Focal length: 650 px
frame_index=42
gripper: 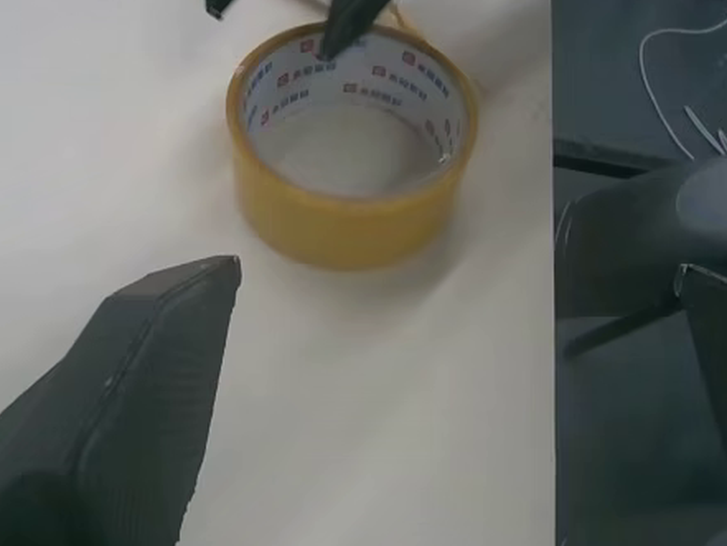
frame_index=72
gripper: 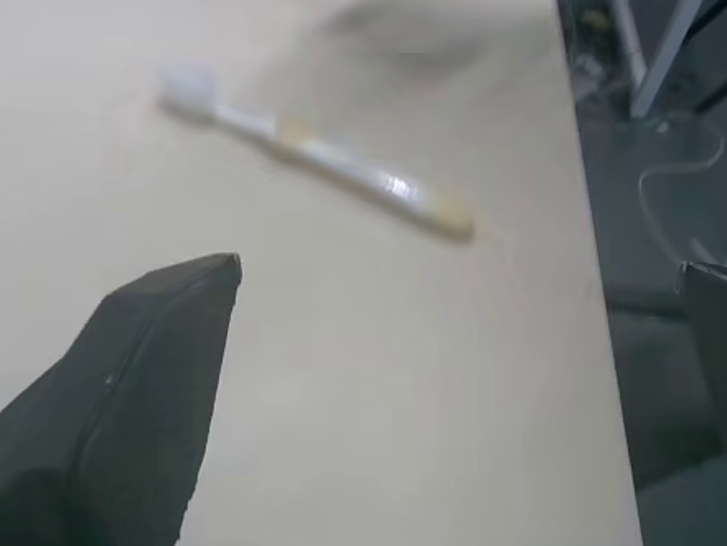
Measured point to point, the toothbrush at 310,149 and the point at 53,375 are 27.0 cm apart.
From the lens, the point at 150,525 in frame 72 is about 7.2 cm away.
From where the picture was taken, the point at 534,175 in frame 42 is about 27.3 cm away.
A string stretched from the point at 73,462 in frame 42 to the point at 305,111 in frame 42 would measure 23.2 cm.
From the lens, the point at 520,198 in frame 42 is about 26.7 cm away.
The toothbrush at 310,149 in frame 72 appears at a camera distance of 32.9 cm.
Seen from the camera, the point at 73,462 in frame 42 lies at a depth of 5.9 cm.
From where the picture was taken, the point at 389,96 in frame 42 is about 27.3 cm away.
